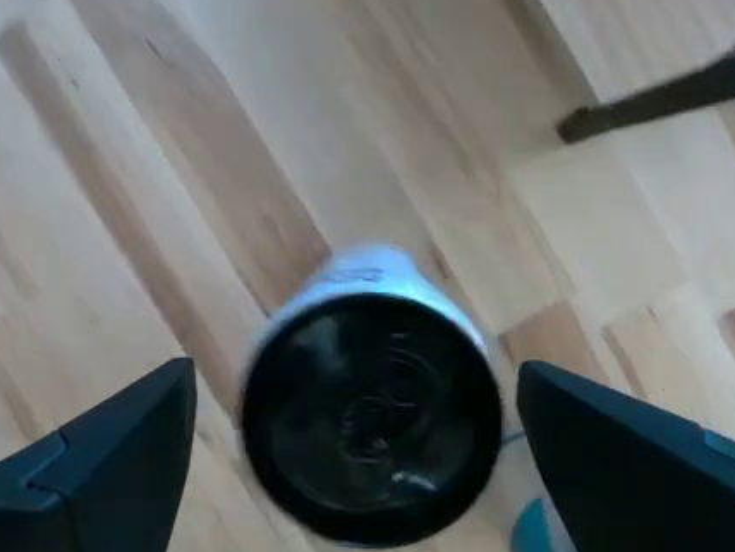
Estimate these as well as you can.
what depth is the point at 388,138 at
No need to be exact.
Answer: Its depth is about 26 cm.
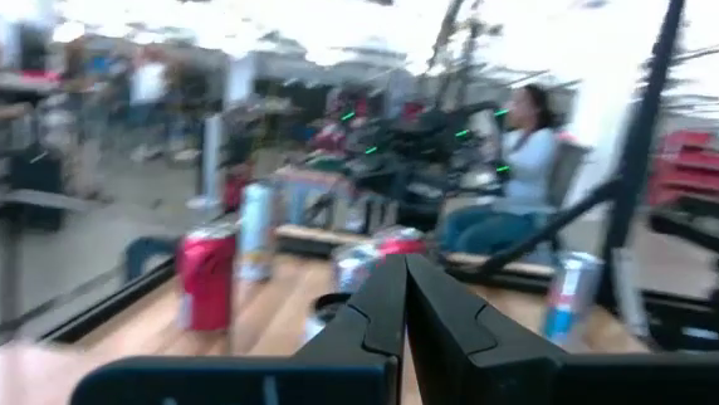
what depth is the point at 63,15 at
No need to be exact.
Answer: Its depth is about 382 cm.
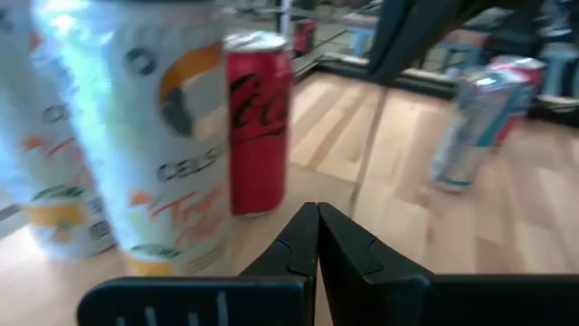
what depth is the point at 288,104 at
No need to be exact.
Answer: Its depth is about 19 cm.
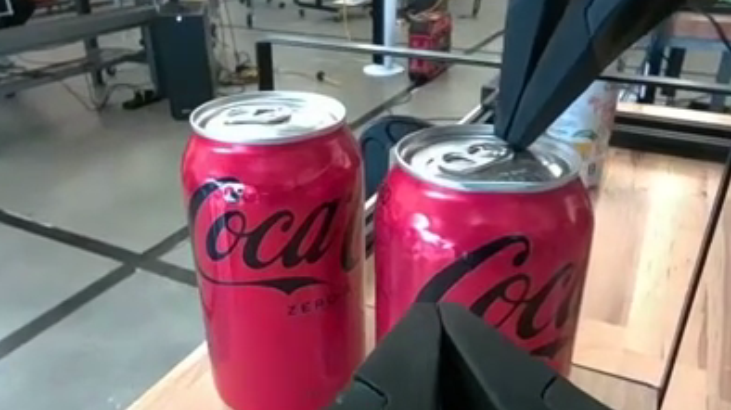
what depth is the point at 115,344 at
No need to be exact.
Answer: Its depth is about 171 cm.
